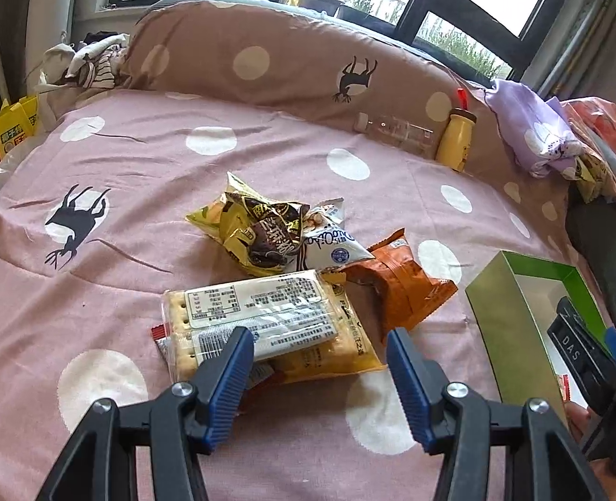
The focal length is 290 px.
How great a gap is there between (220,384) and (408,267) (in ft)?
0.603

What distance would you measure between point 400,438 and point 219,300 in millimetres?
165

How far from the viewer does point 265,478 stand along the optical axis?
0.452 feet

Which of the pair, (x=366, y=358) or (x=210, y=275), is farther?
(x=210, y=275)

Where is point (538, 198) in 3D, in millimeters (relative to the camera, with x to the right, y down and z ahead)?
(693, -167, 662)

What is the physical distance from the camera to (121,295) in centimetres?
19.1

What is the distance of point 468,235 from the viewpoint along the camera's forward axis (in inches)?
15.48

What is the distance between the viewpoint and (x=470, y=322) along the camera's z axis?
0.909ft

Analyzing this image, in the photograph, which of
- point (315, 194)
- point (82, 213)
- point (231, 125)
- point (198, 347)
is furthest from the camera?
point (231, 125)

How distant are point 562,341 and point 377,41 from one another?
625 mm

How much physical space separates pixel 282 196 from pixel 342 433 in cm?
24.7

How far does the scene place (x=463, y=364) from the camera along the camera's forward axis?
23.8cm

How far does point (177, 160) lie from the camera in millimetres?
308

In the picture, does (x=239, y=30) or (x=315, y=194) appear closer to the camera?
(x=315, y=194)

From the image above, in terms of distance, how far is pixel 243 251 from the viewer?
206 mm

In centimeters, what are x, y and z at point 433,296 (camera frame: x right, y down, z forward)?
(11.0, 3.9, 23.4)

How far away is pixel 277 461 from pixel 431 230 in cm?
33.2

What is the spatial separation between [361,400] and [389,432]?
1.35 inches

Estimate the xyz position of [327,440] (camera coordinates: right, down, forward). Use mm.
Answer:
(12, 129, 166)

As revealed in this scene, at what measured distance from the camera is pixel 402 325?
0.758 ft

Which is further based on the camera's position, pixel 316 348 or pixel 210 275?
pixel 210 275

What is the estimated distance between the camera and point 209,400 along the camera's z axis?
7.1 cm

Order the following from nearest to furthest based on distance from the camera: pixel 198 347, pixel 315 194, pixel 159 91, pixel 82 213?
1. pixel 198 347
2. pixel 82 213
3. pixel 315 194
4. pixel 159 91
